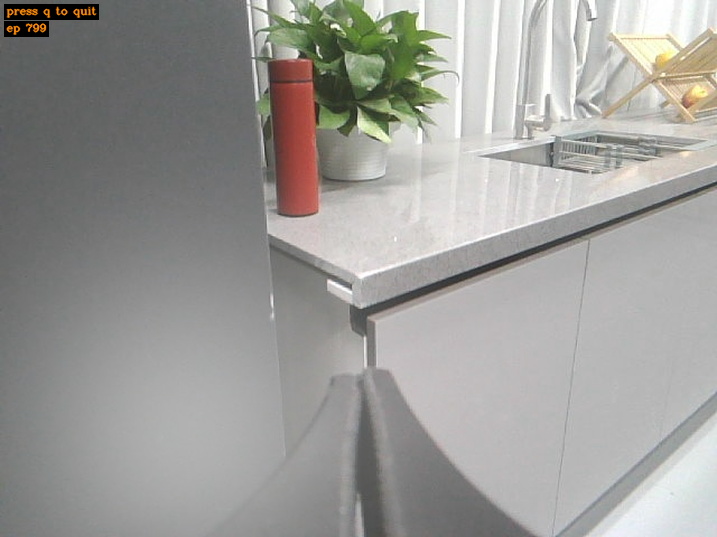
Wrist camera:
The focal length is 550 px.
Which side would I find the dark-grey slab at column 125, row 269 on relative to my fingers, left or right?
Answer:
Left
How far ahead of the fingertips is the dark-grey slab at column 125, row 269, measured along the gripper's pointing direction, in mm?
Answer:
246 millimetres
